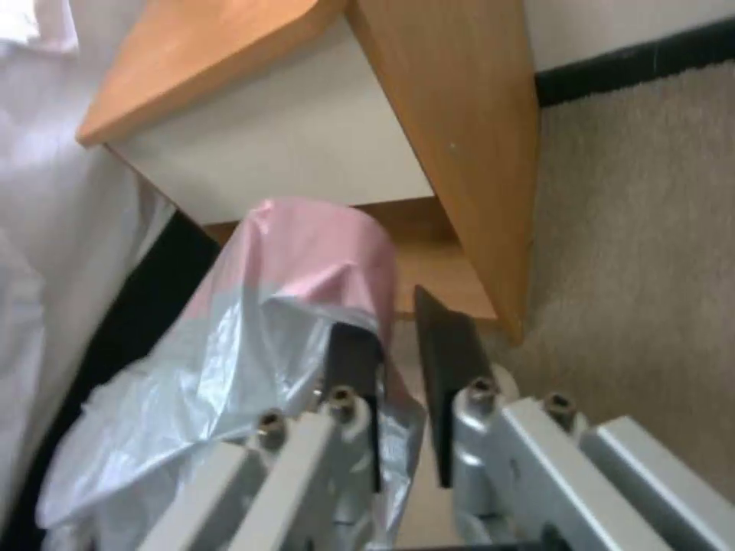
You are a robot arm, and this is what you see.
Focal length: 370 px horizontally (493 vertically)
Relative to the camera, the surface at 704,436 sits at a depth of 380 mm.
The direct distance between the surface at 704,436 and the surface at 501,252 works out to 249 mm.
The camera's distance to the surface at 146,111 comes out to 312 mm.
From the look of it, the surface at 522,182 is 518 mm from the camera.
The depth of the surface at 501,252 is 435 mm.
